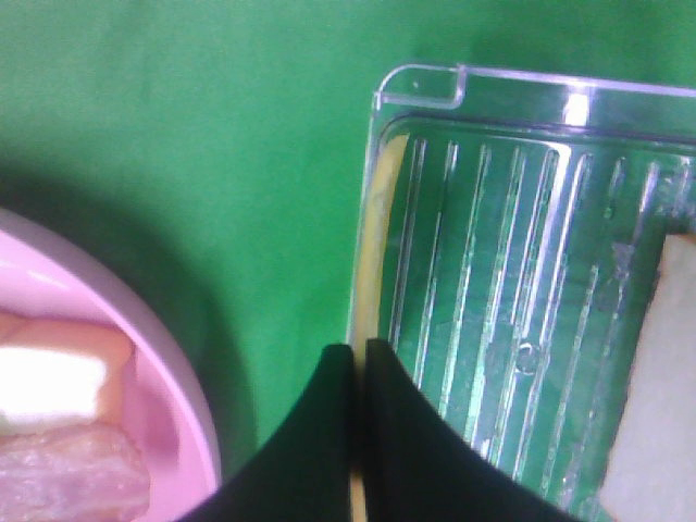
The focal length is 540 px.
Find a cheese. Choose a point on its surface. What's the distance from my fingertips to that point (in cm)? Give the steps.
Where the fingertips would meet: at (349, 383), depth ≈ 12.0 cm
Cheese: at (61, 367), depth ≈ 18.1 cm
Ahead = object depth - fingertip depth = 18.1 - 12.0 = 6.1 cm
Right of the fingertips ≈ -9.5 cm
Down from the fingertips ≈ 1.0 cm
Straight-line distance = sqrt(ahead^2 + right^2 + down^2) = sqrt(6.1^2 + (-9.5)^2 + 1.0^2) = 11.3 cm
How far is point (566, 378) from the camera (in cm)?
20.7
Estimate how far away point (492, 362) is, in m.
0.207
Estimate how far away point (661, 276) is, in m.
0.185
